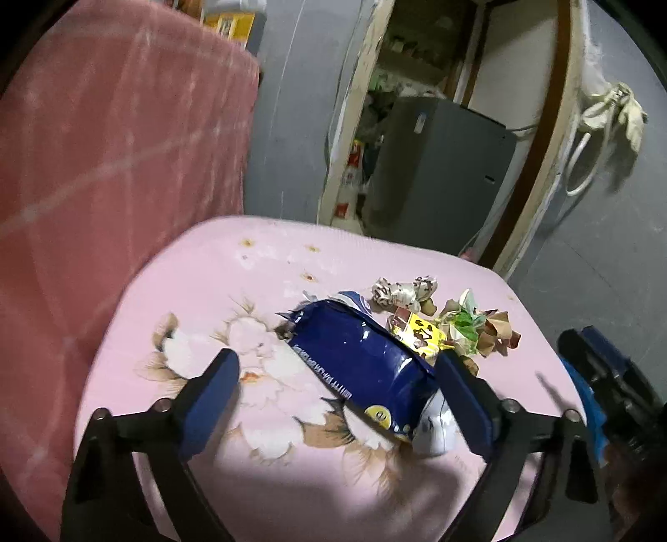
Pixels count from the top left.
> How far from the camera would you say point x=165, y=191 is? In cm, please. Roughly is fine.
22 centimeters
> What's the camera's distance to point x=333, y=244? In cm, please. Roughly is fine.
29 centimeters
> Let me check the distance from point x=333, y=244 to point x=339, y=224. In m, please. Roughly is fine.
1.27 meters
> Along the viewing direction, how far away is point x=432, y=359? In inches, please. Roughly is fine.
6 inches
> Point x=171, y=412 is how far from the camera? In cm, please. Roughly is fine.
6 centimeters
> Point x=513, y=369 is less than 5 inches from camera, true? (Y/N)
N
